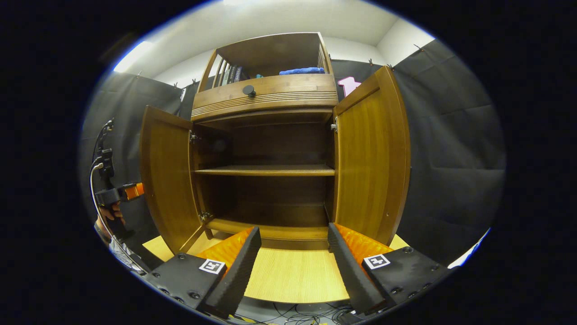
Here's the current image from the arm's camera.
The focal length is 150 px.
### From the camera's point of view, is the shoe cabinet at (266,95) more than 20 cm away?
yep

### From this vantage point, how far off is the single flat shelf at (266,170)? [centimeters]
47.9 cm

### Depth to the pale wooden tabletop at (288,275), please. [centimeters]
34.5 cm

### The surface at (262,134) is how far from the camera? [centimeters]
81.5 cm

